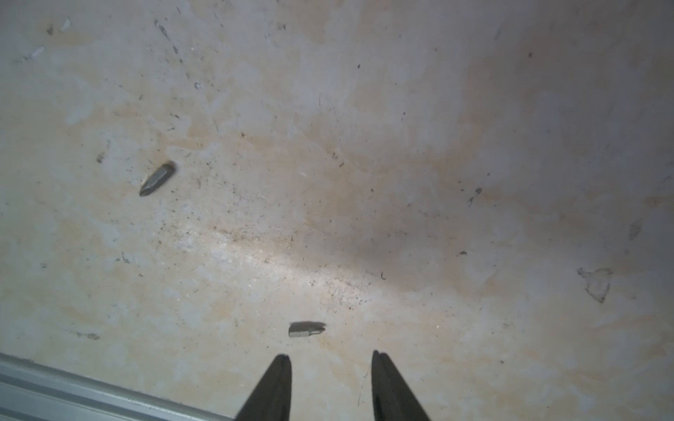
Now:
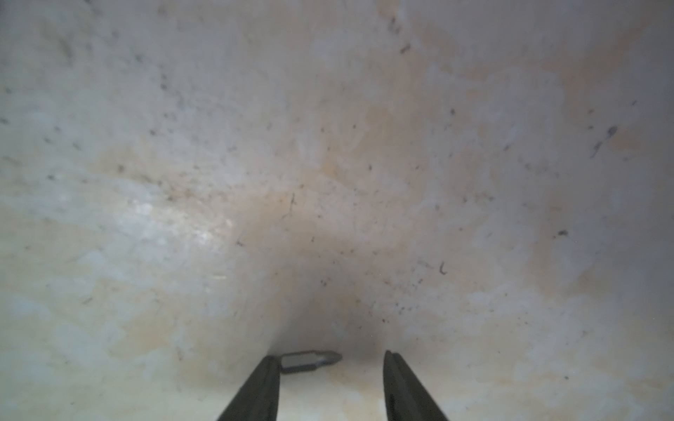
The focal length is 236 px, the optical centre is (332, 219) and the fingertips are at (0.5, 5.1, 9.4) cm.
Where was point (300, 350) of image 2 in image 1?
[300, 321]
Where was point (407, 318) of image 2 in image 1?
[365, 307]
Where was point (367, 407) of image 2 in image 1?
[346, 369]
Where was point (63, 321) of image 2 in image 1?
[185, 300]
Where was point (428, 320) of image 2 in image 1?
[379, 309]
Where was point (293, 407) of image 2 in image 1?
[298, 364]
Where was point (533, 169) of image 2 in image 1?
[429, 215]
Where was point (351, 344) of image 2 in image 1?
[331, 323]
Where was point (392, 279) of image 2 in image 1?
[351, 281]
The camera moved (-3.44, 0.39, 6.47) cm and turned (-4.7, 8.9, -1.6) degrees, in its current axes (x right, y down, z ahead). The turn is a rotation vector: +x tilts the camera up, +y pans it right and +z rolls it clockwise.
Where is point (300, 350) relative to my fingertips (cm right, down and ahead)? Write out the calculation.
In image 1: (300, 321)
Lens distortion: small
Without the rotation = (300, 321) rotated by (4.7, -8.9, 1.6) degrees = (261, 300)
Shift in y = 300 - 350 = -50 px
Pixels from centre = 300 - 219 = 81 px
Depth = (focal length × move down - pixels from centre × move ahead) / shift = (236 × 0.39 - 81 × 6.47) / (-50) = (92.04 - 524.07) / (-50) = -432.03 / (-50) = 8.6 cm
Right of the camera ≈ -1.2 cm
Down from the camera ≈ 4.5 cm
Offset = (right, down, depth) - fingertips = (-1.2, 4.5, 8.6) - (0.5, 5.1, 9.4) = (-1.7, -0.6, -0.8) cm
Between the fingers? yes
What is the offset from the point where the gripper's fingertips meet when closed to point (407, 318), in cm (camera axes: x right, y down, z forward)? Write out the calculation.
In image 1: (365, 307)
Lens distortion: small
Without the rotation = (365, 307) rotated by (4.7, -8.9, 1.6) degrees = (326, 285)
Shift in x = 326 - 407 = -81 px
Pixels from centre = 326 - 332 = -6 px
Depth = (focal length × move right - pixels from centre × move ahead) / shift = (236 × (-3.44) - (-6) × 6.47) / (-81) = (-811.84 - (-38.82)) / (-81) = -773.02 / (-81) = 9.5 cm
Right of the camera ≈ 3.0 cm
Down from the camera ≈ 3.7 cm
Offset = (right, down, depth) - fingertips = (3.0, 3.7, 9.5) - (0.5, 5.1, 9.4) = (2.5, -1.4, 0.1) cm
Between the fingers? maybe
